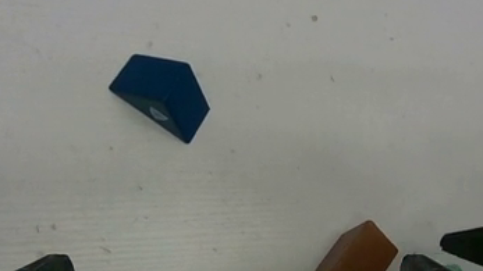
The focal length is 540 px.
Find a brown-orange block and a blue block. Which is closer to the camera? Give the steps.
Brown-orange block: at (361, 255), depth ≈ 34.3 cm
Blue block: at (160, 86), depth ≈ 30.5 cm
Comparison: 30.5 < 34.3
Closer to the camera: blue block
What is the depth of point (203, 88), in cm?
34.3
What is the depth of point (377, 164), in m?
0.40
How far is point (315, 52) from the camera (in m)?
0.39
